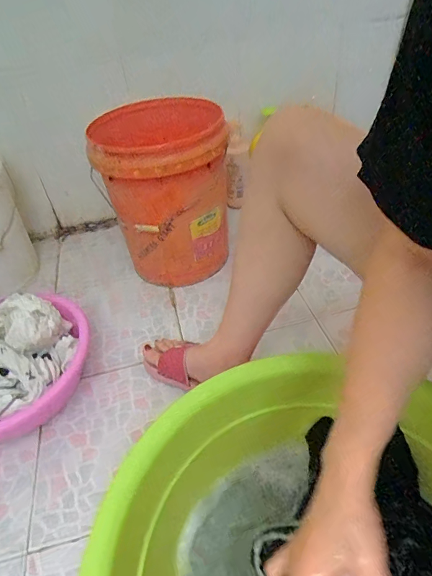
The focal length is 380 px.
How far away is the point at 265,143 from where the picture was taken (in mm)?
539

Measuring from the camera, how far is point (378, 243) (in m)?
0.393

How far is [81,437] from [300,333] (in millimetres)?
491

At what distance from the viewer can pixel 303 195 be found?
514 mm

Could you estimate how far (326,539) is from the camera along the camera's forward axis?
0.308 meters

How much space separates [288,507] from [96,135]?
0.747 m

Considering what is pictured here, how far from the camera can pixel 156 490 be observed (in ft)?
1.464

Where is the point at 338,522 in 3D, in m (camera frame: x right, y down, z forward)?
(0.100, 0.192, 0.311)

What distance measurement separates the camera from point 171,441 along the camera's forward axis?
0.468m

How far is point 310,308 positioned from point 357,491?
1.868 feet

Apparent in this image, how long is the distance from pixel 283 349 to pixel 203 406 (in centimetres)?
38.5

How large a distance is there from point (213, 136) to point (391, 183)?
49.2cm

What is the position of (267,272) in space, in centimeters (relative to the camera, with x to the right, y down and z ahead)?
(7.6, -2.3, 55.7)

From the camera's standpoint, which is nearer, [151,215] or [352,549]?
[352,549]

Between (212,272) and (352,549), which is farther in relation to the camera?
(212,272)

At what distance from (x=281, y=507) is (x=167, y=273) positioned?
580mm

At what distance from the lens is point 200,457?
52.3cm

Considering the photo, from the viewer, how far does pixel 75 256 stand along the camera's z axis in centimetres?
108.6

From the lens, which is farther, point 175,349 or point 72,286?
point 72,286

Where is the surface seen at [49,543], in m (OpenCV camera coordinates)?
(-0.246, 0.379, 0.565)

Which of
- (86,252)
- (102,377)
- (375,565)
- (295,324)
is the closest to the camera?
(375,565)

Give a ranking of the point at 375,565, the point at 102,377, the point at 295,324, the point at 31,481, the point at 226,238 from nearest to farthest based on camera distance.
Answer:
the point at 375,565 → the point at 31,481 → the point at 102,377 → the point at 295,324 → the point at 226,238

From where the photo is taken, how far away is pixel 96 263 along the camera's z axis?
3.471 ft
